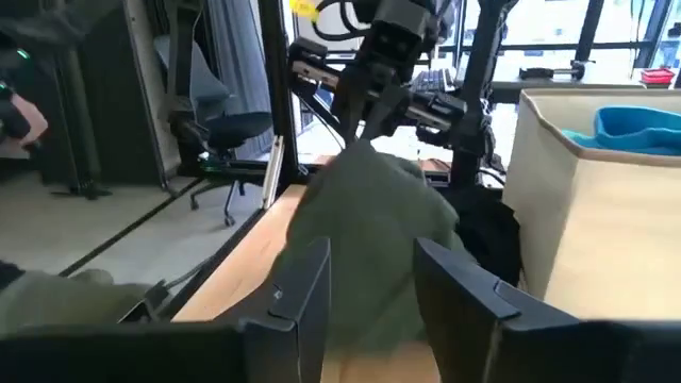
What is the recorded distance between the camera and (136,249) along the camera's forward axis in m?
2.069

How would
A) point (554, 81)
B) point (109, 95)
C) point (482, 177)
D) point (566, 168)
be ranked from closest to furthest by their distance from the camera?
1. point (566, 168)
2. point (482, 177)
3. point (554, 81)
4. point (109, 95)

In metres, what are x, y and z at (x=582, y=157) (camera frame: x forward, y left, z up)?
(0.298, -0.207, 0.031)

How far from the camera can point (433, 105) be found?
1.156ft

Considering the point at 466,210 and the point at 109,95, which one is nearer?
the point at 466,210

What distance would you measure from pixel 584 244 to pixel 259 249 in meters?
0.433

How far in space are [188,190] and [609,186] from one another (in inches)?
113.96

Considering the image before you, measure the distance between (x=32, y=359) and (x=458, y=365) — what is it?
7.3 centimetres

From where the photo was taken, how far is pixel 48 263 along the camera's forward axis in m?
2.016

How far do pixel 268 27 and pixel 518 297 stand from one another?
665 millimetres

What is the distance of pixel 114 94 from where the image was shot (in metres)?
2.636

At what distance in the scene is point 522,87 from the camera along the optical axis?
2.987 ft

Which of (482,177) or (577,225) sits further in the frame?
(482,177)

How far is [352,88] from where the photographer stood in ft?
1.000

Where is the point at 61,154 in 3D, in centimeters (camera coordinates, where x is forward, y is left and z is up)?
(288.0, 239.7, 32.5)

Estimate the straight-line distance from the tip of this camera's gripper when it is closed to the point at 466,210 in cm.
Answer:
49.8

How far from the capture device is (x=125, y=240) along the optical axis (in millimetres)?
2158

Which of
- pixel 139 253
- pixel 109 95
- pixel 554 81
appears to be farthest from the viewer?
pixel 109 95

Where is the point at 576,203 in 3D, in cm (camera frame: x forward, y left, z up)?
(31.9, -21.6, -1.0)

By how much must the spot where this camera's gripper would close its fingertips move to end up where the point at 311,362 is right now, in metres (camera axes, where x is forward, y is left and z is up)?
(-0.039, 0.017, -0.016)

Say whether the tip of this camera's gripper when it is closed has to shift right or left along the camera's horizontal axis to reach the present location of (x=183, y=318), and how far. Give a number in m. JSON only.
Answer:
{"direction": "left", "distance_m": 0.211}

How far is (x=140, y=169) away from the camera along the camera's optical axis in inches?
113.70

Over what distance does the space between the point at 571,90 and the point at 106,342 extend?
67.2 centimetres

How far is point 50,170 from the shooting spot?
9.862ft

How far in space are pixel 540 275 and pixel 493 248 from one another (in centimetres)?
9.9

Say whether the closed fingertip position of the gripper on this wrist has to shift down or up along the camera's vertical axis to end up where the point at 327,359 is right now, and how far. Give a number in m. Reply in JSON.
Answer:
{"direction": "down", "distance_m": 0.149}

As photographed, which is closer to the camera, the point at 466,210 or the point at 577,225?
the point at 577,225
